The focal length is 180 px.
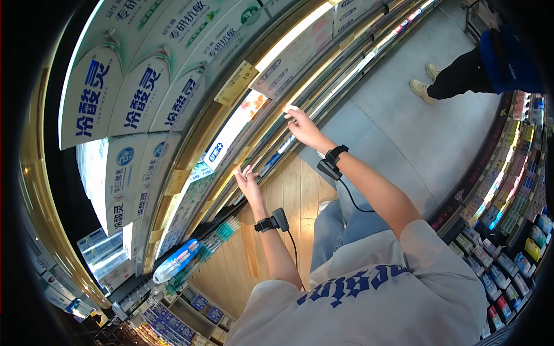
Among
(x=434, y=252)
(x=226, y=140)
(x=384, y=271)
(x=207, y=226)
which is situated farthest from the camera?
(x=207, y=226)

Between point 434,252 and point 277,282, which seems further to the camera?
point 277,282

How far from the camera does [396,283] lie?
0.644 ft

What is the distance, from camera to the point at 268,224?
491 millimetres

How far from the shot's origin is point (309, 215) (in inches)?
57.61

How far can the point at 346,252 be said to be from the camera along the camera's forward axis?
0.47 meters

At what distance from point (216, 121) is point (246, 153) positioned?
26.3 cm

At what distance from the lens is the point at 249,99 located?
14.83 inches

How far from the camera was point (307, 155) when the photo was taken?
52.48 inches

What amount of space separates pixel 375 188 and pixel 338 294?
22.2cm

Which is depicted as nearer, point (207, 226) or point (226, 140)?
point (226, 140)

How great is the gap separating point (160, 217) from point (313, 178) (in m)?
1.19

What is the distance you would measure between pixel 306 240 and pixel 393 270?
53.81 inches

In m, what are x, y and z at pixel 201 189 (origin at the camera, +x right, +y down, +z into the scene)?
(-0.244, 0.033, 0.450)

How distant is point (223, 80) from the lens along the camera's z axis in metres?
0.19

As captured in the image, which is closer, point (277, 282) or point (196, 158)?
point (196, 158)

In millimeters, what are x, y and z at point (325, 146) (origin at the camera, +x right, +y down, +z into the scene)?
(89, -76, 434)

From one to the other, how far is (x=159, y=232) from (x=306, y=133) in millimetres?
449

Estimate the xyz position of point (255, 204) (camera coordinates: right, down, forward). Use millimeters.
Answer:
(-101, 80, 510)

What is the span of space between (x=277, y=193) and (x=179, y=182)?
1214mm

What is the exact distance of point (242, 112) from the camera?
387 millimetres

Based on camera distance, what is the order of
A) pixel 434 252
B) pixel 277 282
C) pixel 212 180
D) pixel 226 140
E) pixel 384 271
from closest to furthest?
pixel 434 252 < pixel 384 271 < pixel 277 282 < pixel 226 140 < pixel 212 180

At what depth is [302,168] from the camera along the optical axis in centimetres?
137.9
